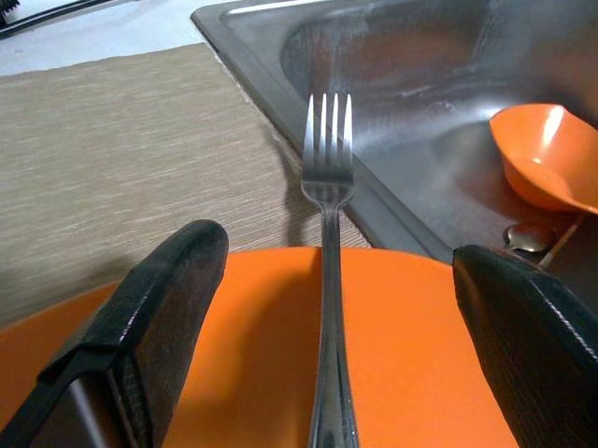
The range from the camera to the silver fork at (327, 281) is 146 millimetres.
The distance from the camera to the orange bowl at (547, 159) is 502 millimetres.
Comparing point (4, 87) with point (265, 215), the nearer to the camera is point (265, 215).
